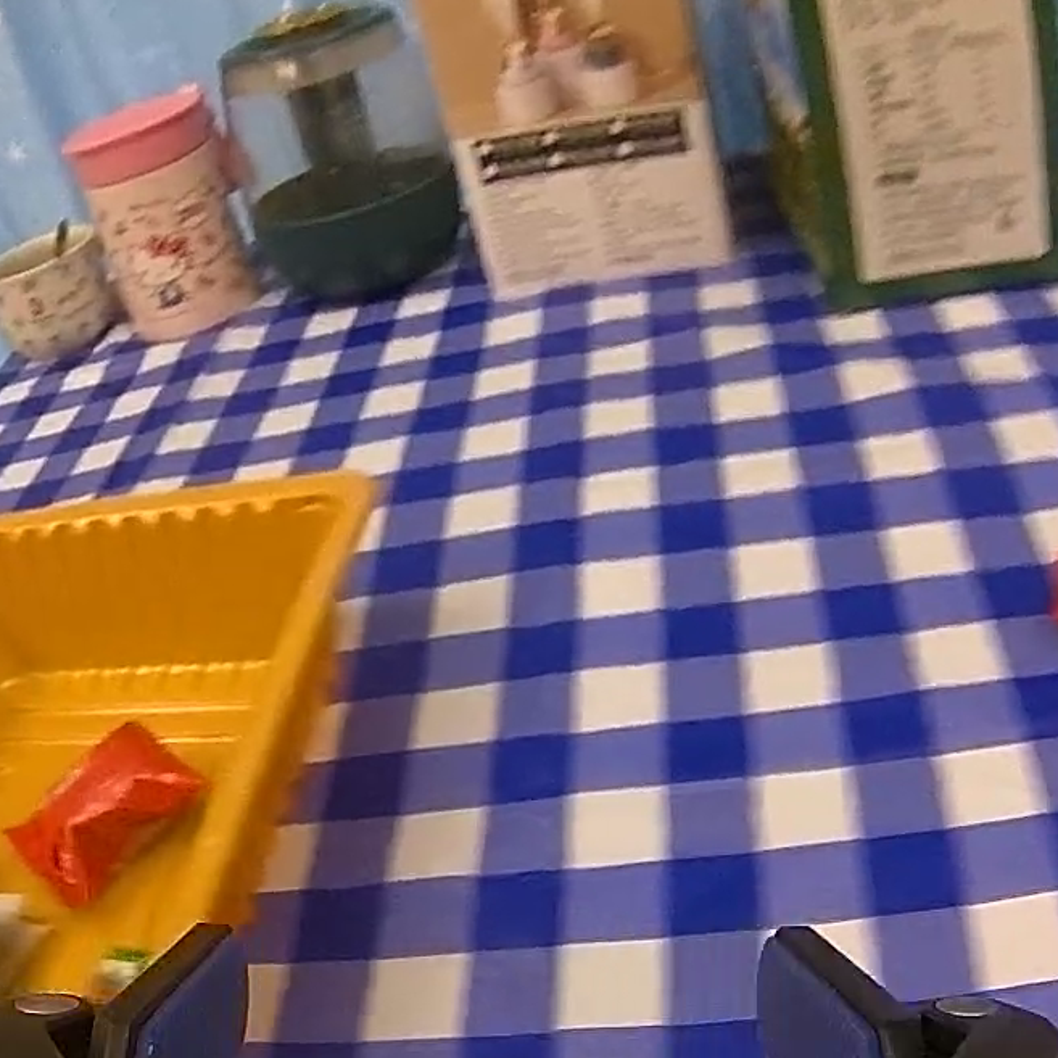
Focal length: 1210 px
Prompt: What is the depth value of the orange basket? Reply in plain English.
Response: From the lens, the orange basket is about 48.1 centimetres away.

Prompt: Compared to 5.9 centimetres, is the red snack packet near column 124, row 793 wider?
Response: no

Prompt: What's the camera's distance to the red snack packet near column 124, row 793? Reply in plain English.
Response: The red snack packet near column 124, row 793 has a depth from the camera of 38.1 centimetres.

